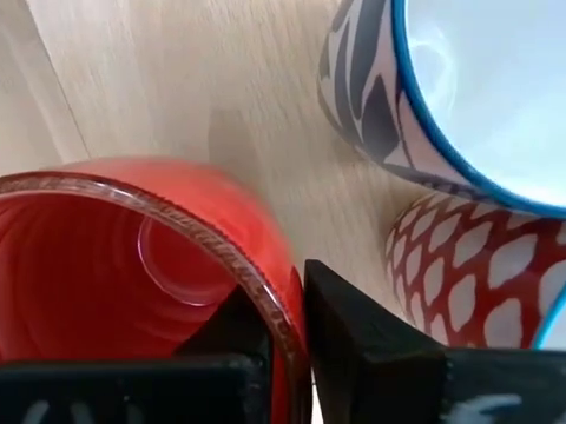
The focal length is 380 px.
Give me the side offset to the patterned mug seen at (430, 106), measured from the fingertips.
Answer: right by 23 millimetres
